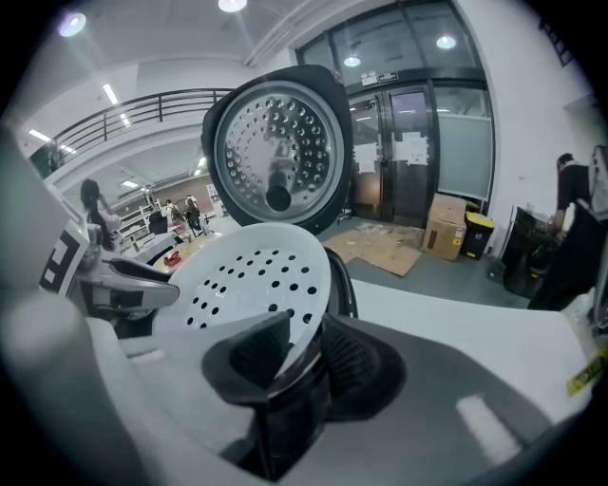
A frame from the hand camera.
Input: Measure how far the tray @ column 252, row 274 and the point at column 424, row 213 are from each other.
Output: 10 feet
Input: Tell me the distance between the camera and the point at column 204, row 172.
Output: 19 feet
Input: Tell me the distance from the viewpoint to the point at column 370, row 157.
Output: 8 feet
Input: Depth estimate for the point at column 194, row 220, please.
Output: 12 feet
